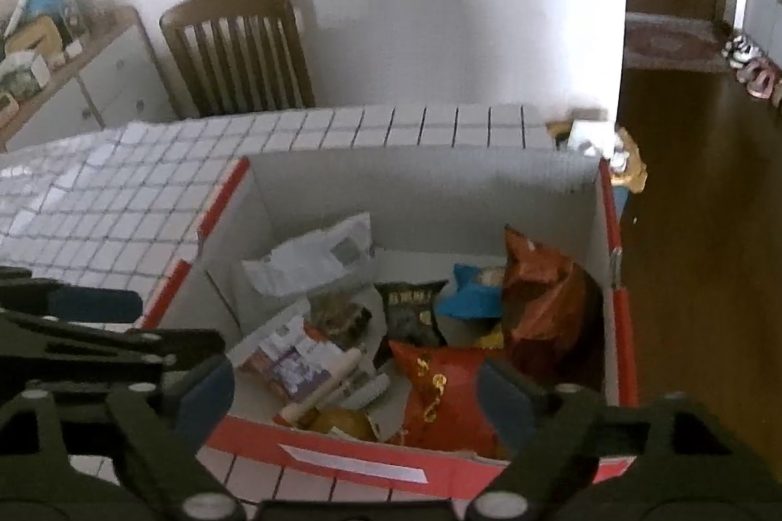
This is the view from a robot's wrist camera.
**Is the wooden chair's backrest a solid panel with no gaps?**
No, it has vertical slats

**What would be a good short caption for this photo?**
A robot gripper reaches toward an open box of packaged items on a table.

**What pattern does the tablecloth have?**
Dark grid lines on white

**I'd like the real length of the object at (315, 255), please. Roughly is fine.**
103 millimetres.

